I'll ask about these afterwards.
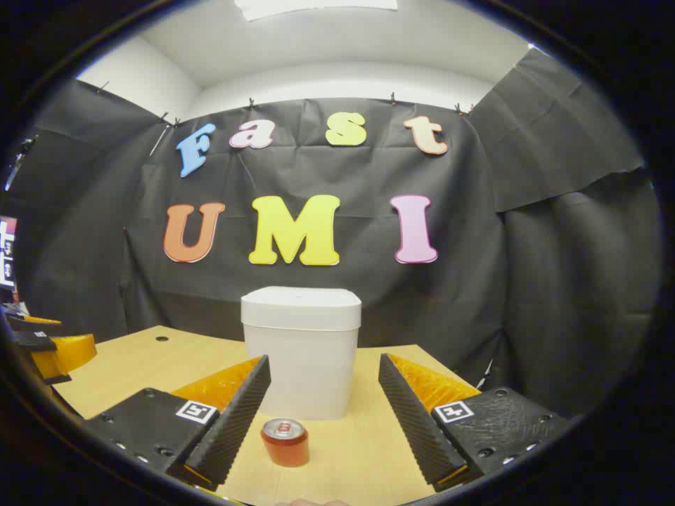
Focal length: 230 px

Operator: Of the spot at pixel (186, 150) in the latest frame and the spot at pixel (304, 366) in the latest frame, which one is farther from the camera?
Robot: The spot at pixel (186, 150) in the latest frame.
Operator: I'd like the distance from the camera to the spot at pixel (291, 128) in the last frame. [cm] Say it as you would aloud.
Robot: Ninety-four centimetres.
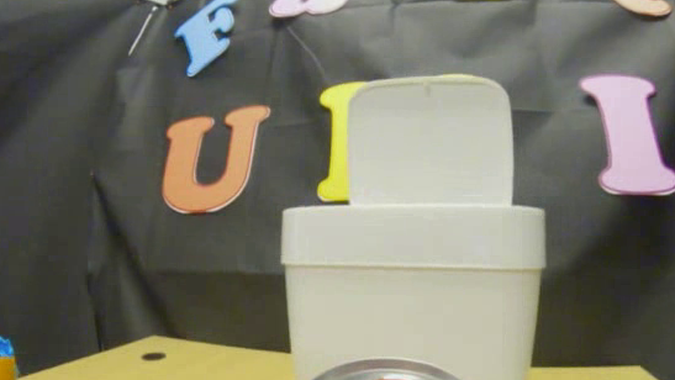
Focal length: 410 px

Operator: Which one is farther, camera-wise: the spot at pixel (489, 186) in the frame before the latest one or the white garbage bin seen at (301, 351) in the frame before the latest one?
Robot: The spot at pixel (489, 186) in the frame before the latest one.
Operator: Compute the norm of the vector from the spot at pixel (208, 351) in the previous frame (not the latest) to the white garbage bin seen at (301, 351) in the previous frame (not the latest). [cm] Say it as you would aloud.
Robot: Fifty-one centimetres.
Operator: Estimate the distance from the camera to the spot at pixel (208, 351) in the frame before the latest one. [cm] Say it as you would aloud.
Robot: Sixty-one centimetres.
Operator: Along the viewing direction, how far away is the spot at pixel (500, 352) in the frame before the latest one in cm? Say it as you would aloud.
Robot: Seventy-three centimetres.
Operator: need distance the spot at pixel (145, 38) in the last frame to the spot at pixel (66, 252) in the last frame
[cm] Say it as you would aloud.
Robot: Eighty-four centimetres.
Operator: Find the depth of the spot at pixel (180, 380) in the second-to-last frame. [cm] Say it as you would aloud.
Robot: Thirty-eight centimetres.
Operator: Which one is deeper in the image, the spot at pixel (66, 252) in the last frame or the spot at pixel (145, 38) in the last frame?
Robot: The spot at pixel (145, 38) in the last frame.
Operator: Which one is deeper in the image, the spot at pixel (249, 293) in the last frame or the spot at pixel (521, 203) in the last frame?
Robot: The spot at pixel (249, 293) in the last frame.
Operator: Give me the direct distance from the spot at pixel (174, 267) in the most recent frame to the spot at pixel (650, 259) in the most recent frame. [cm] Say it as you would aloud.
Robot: One hundred five centimetres.
